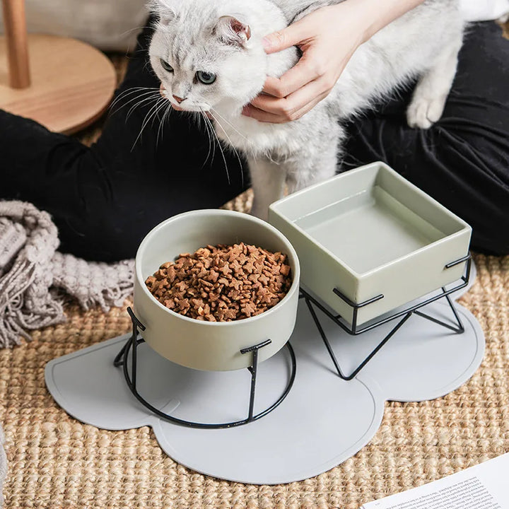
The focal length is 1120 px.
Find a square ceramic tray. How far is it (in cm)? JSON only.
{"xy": [372, 240], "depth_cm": 100.0}
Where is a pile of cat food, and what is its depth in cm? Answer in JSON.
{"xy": [223, 282], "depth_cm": 90.6}
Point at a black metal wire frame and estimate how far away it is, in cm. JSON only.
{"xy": [189, 423], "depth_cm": 95.7}
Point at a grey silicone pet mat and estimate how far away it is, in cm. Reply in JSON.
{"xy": [300, 416], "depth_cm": 97.1}
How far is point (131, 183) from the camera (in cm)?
111.1
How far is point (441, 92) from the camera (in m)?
1.126
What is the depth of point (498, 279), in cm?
112.4
